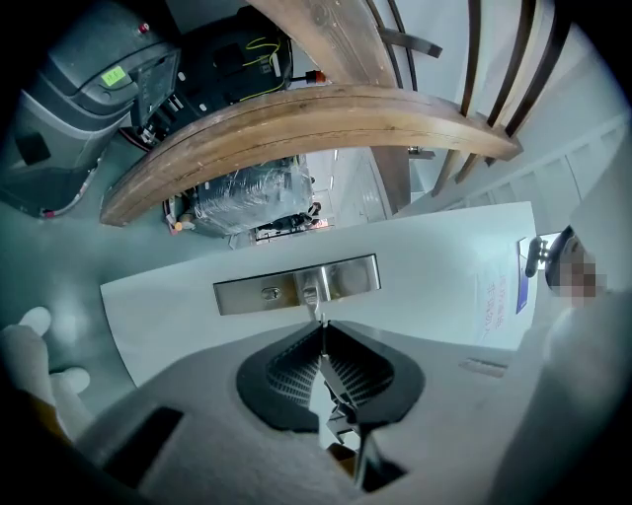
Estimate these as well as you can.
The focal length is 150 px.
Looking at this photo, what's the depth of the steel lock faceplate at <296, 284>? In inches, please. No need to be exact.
11 in
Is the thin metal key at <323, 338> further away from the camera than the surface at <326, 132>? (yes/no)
no
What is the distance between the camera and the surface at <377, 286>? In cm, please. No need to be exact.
27 cm
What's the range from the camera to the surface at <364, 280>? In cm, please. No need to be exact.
27 cm
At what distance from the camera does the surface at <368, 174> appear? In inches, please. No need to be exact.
99 in
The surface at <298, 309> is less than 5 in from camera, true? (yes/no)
no
